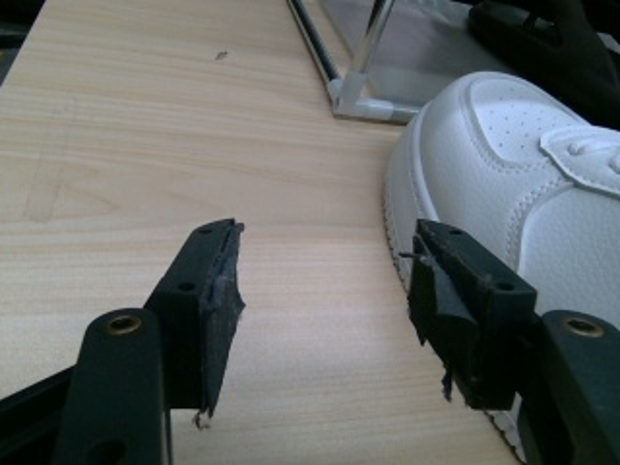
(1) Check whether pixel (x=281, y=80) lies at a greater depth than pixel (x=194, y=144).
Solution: yes
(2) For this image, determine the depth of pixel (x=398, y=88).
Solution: 0.295 m
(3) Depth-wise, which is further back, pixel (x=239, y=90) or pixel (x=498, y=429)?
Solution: pixel (x=239, y=90)
